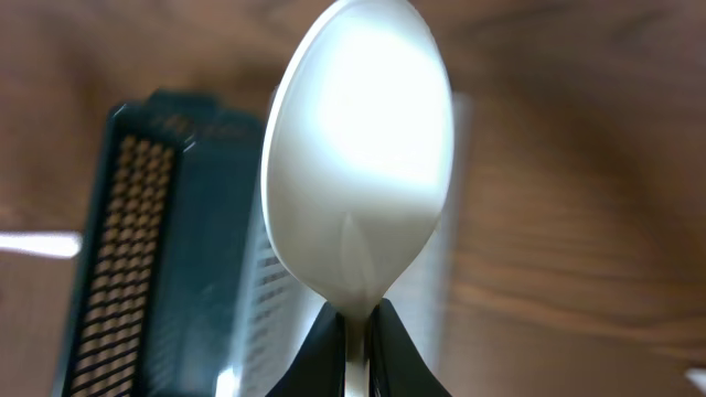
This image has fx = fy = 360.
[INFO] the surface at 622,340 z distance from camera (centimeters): 28.6
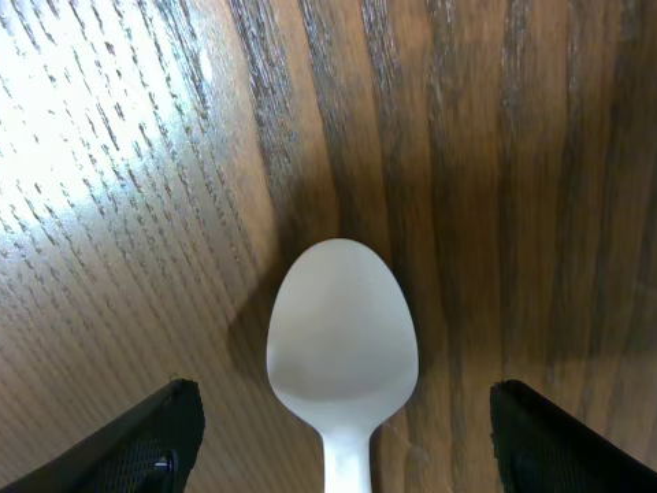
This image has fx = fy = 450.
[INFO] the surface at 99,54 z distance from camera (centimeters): 7.7
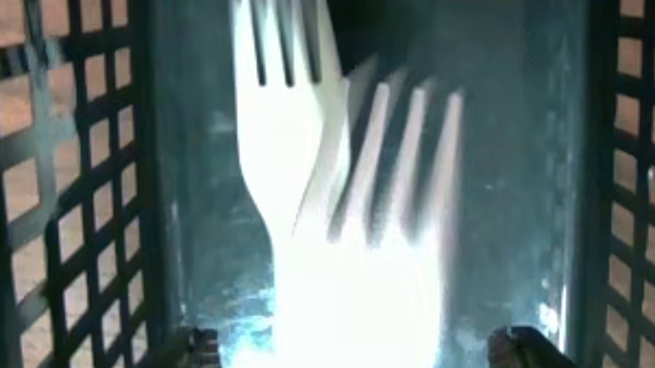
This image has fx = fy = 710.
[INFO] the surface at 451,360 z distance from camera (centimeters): 18.3
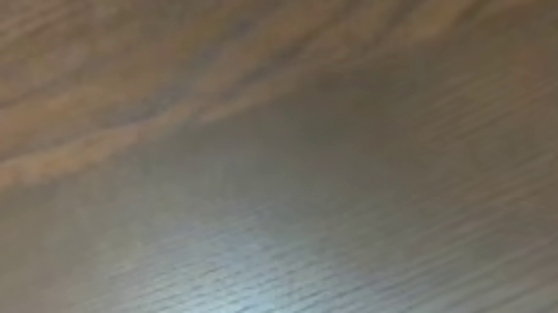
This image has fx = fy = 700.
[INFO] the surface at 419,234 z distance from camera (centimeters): 36.4
